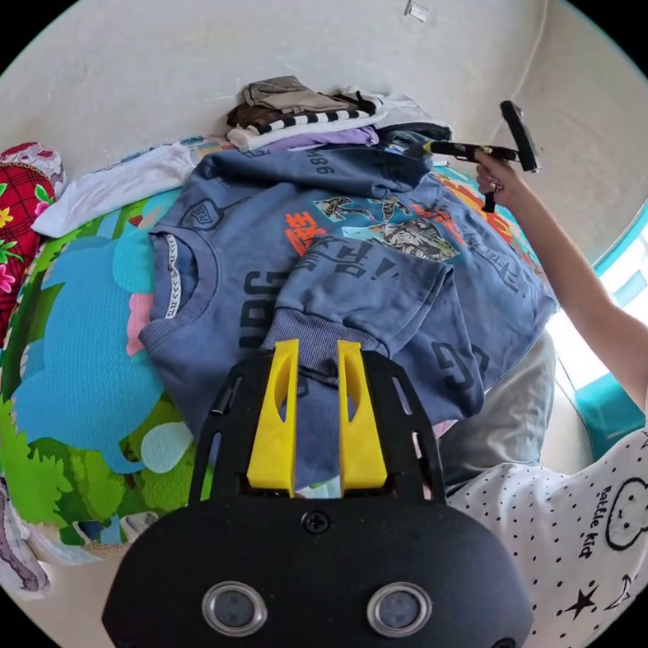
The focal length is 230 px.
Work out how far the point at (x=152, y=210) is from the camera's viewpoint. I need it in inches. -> 13.4 in
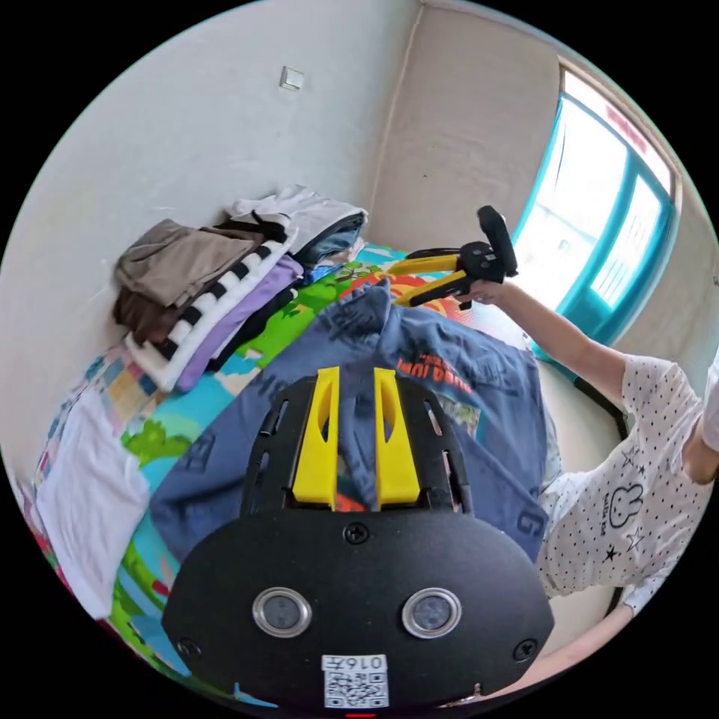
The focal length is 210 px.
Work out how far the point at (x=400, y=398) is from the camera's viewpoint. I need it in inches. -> 3.8 in
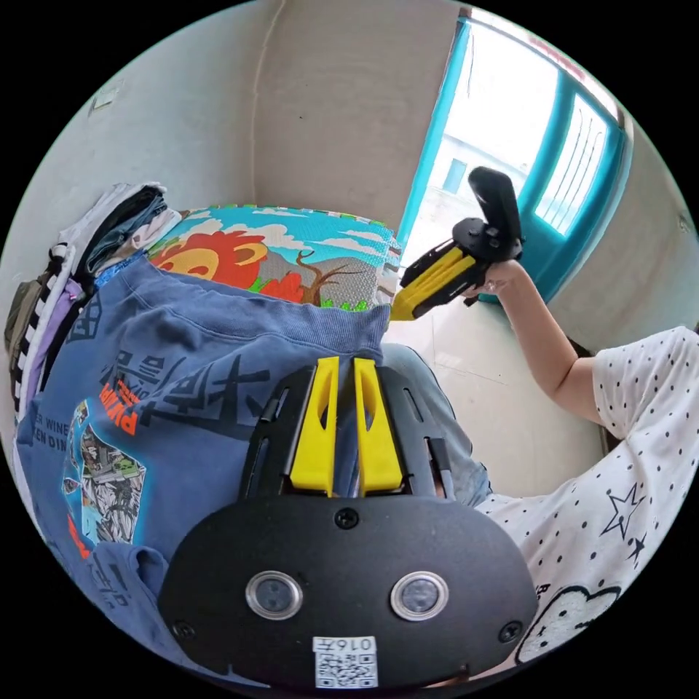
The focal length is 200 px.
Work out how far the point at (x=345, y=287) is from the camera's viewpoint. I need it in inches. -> 12.4 in
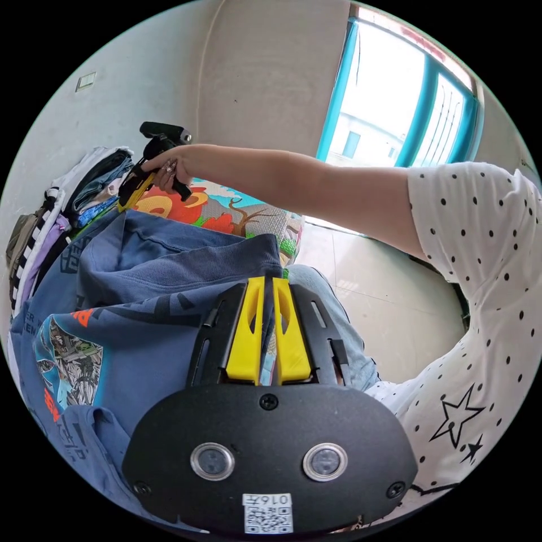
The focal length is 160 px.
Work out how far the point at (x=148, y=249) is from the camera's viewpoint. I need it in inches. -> 9.1 in
